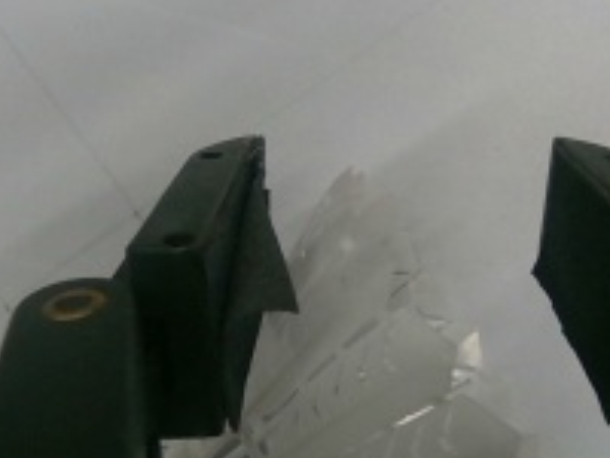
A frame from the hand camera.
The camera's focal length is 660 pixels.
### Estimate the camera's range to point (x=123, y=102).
roughly 5.6 inches

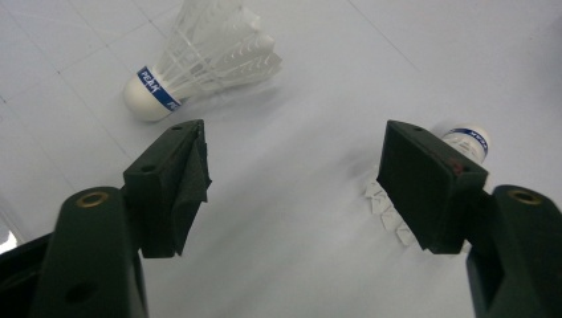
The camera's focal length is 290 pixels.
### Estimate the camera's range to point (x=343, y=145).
roughly 7.0 inches

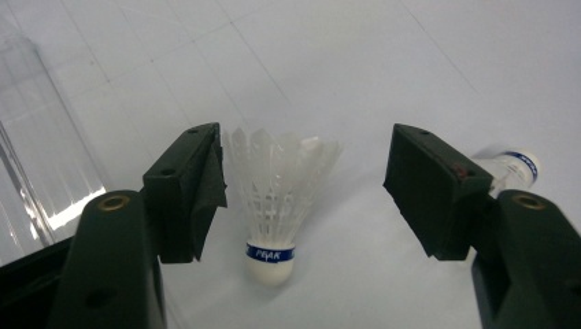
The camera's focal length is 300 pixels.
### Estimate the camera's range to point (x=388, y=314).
roughly 6.6 inches

